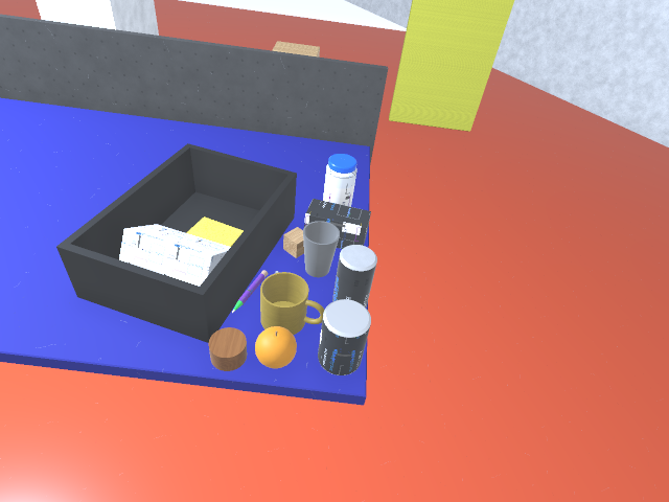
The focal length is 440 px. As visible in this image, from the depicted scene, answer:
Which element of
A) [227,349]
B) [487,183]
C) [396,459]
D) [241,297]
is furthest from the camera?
[487,183]

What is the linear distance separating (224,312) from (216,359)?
0.099m

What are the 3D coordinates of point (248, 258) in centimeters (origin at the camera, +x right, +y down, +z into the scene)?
(-15.7, 1.4, 79.6)

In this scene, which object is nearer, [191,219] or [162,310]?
[162,310]

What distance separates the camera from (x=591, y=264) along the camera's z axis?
6.792ft

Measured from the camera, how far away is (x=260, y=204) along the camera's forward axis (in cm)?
100.0

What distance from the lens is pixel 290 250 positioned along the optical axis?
0.912m

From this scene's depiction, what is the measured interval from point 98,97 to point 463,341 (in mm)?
1452

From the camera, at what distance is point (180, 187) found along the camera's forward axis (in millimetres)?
970

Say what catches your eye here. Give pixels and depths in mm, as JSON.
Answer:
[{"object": "cup", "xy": [319, 252], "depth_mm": 820}, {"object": "box", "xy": [170, 252], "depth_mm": 752}, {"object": "cylinder", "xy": [228, 348], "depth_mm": 687}, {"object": "marker", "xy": [251, 290], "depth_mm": 817}]

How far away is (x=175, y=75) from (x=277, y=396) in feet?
3.277

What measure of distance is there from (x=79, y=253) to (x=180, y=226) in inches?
10.50

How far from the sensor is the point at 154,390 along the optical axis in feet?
4.485

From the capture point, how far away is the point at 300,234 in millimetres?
907

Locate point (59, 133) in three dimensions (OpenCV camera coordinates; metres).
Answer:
(-0.738, -0.315, 1.173)

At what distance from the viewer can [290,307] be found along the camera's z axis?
712 millimetres

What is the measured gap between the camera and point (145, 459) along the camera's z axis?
121.4cm

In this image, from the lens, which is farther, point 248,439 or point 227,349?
point 248,439
